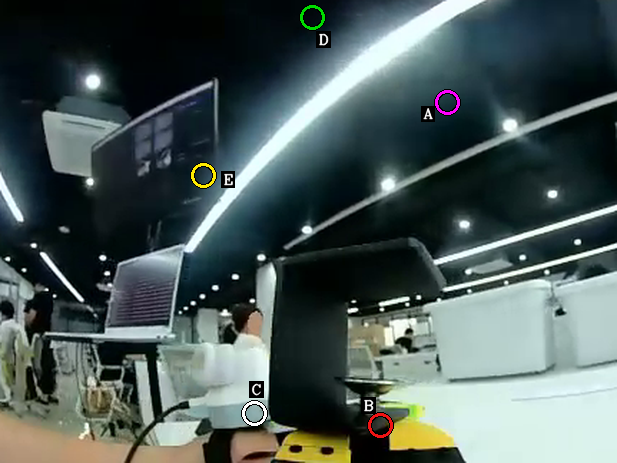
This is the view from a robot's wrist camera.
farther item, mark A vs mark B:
Mark A
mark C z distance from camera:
0.21 metres
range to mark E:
0.77 metres
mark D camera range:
1.86 metres
